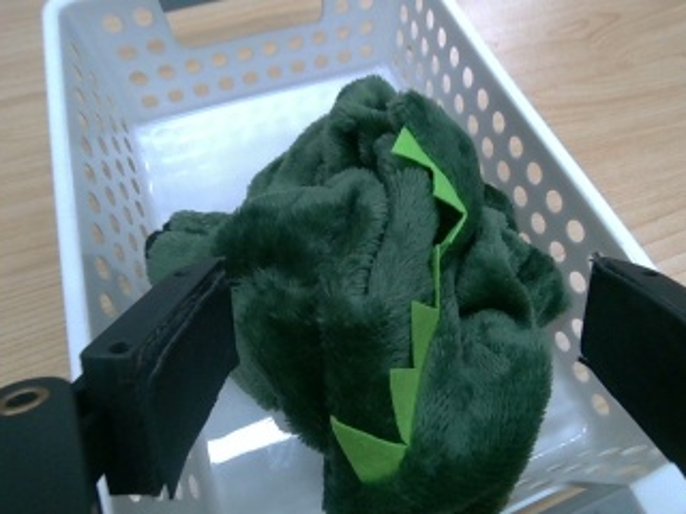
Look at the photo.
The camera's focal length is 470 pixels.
How far off is the basket at (x=88, y=215) from whoever took this picture, in cm? 16.3
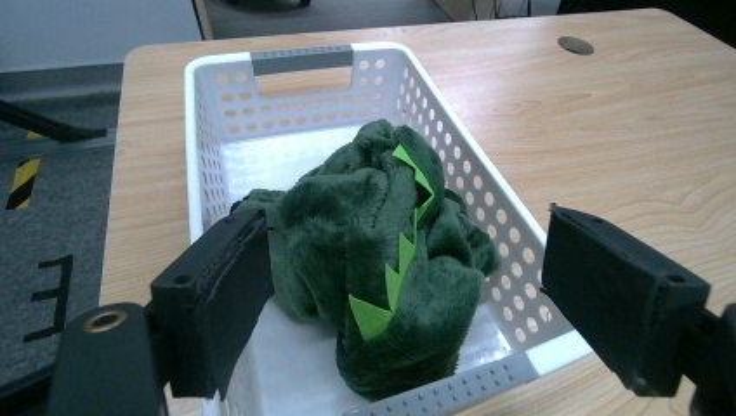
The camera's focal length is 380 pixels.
How far off is the grey handle at (x=301, y=59) from whoever took this picture, in cm? 29.1
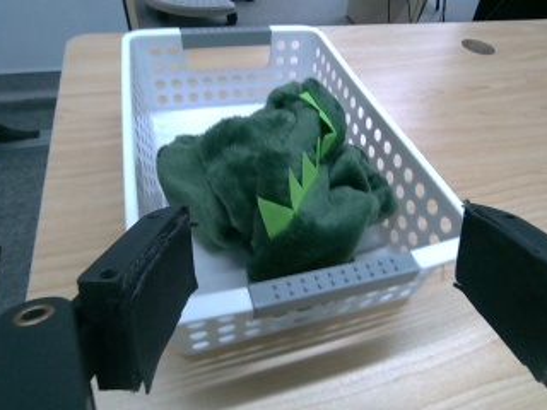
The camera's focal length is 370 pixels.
How far off is the crumpled dark green plush cloth at (x=284, y=190) from whoever took this picture, in cm? 17.9
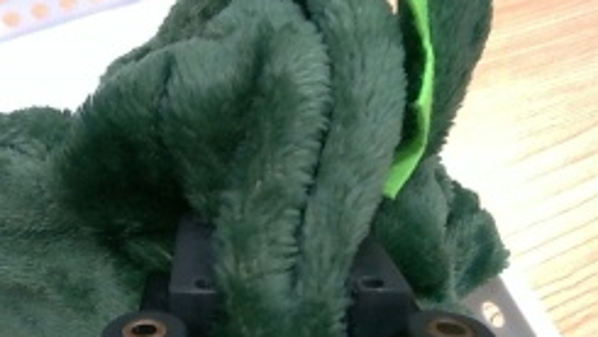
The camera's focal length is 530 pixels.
How far off is the surface at (x=330, y=240) from whoever took this picture, in cm? 7.1
